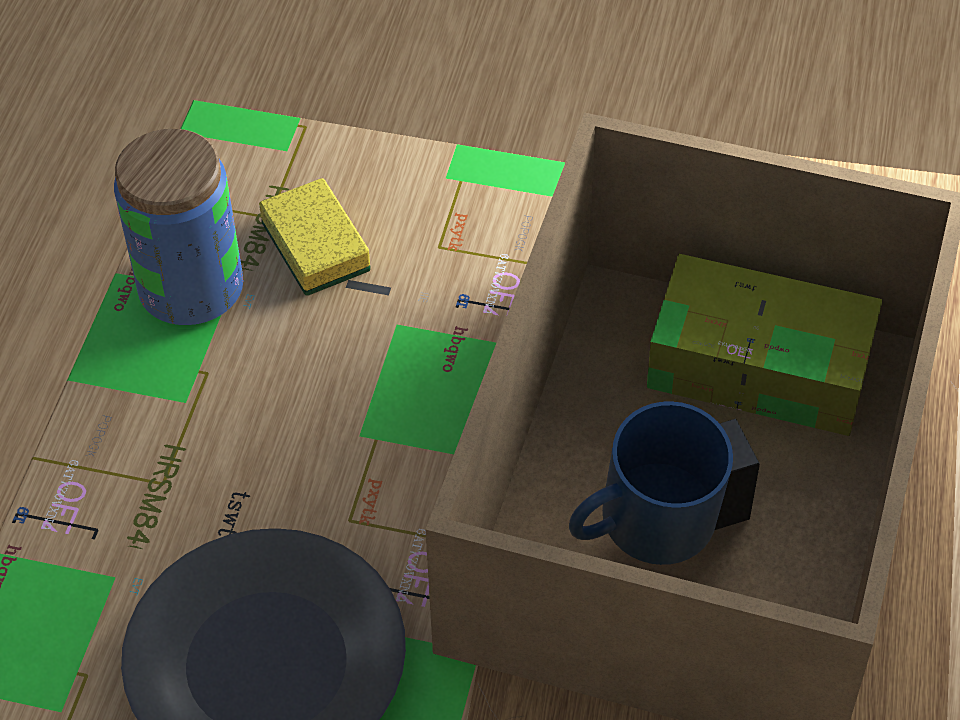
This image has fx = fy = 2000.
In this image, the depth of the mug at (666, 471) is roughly five feet.
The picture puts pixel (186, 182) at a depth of five feet.
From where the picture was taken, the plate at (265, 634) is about five feet away.
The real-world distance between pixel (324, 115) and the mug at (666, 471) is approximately six feet.
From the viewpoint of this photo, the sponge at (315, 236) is five feet away.
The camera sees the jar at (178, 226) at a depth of five feet.
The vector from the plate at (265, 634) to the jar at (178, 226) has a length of one foot.
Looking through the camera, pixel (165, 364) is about five feet away.
